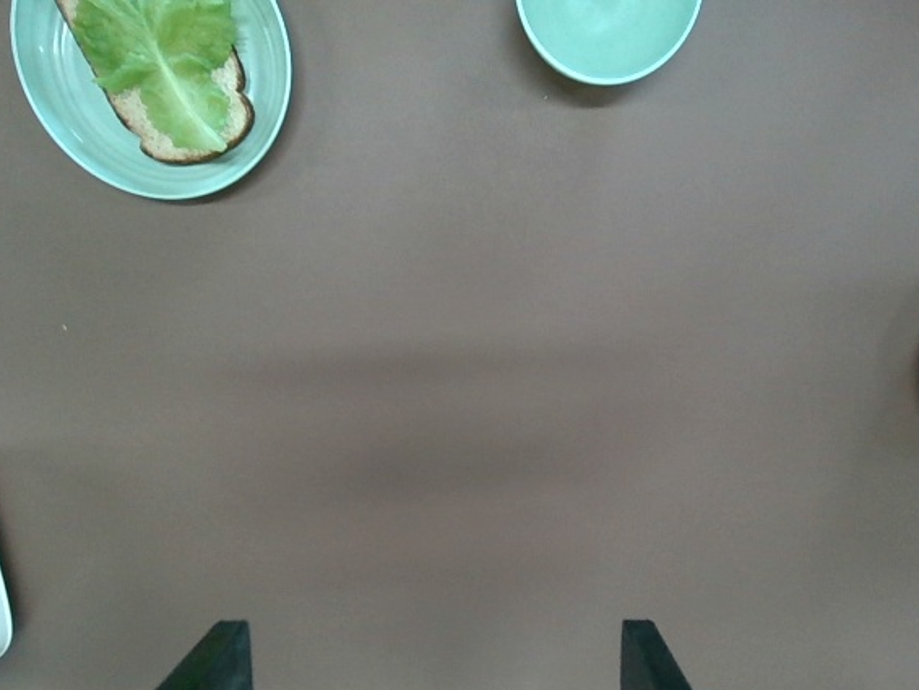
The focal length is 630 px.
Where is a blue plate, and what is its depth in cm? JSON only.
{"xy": [599, 41], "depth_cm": 47.9}
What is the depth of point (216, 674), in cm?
13.1
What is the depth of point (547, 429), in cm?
57.6
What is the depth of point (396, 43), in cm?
48.6
